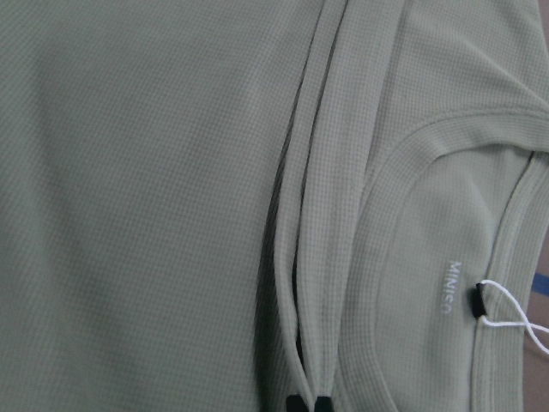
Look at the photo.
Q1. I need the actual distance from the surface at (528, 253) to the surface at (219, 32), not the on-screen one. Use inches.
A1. 7.5

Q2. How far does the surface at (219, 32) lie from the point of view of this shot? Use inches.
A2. 7.9

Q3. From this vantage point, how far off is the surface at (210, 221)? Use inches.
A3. 6.9

